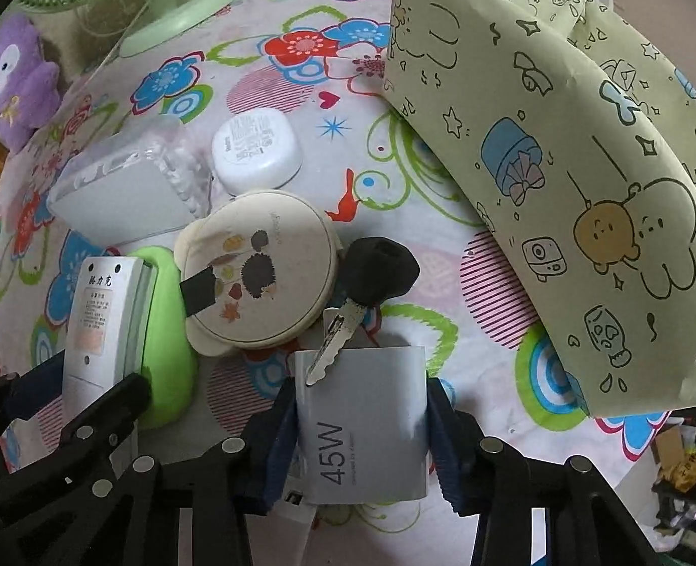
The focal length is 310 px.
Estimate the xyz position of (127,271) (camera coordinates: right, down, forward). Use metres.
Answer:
(-0.097, -0.007, 0.112)

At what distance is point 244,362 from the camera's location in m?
0.13

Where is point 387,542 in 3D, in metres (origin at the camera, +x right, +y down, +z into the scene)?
(0.016, 0.114, 0.101)

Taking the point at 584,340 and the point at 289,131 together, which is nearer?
the point at 584,340

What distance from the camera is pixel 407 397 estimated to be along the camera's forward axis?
96mm

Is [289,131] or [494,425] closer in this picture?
[494,425]

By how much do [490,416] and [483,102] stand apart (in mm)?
126

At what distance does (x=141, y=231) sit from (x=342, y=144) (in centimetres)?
12.1

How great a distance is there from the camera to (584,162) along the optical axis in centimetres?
6.1

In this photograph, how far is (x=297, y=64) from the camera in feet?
0.60

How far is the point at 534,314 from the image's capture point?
0.13 m

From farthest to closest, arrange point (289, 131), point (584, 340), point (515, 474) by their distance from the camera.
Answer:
1. point (289, 131)
2. point (584, 340)
3. point (515, 474)

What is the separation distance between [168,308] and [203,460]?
8.6cm

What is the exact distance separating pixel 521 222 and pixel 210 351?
0.448ft

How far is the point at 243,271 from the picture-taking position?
130 millimetres

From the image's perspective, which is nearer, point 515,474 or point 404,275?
point 515,474

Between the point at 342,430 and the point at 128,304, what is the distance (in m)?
0.10

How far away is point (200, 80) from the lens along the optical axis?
0.619 feet

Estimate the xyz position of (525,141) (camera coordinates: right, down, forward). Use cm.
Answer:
(5.6, -4.7, 8.0)

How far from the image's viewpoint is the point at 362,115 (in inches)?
6.43

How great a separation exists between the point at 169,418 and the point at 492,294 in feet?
0.53

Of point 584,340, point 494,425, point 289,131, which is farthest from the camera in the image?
point 289,131

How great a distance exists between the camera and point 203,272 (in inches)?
5.17
